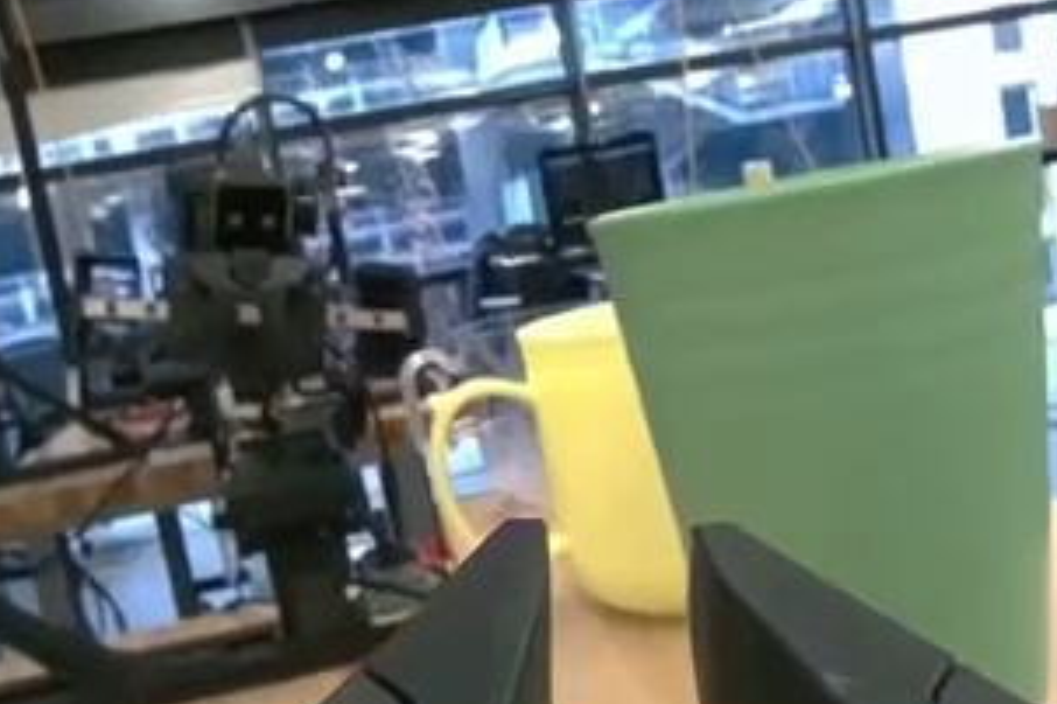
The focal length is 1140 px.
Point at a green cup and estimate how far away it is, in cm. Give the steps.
Pixel: (841, 411)
Edge pixels: (653, 437), (1048, 422)
Apparent size = √((1048 − 653)² + (437 − 422)²) = 395 px
True size ≈ 7.1 cm
Distance from the camera = focal length × true size ÷ apparent size = 1140 × 7.1 ÷ 395 = 20.5 cm
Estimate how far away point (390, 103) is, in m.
4.555
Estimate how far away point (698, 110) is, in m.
4.669
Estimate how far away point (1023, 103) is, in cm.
476.0
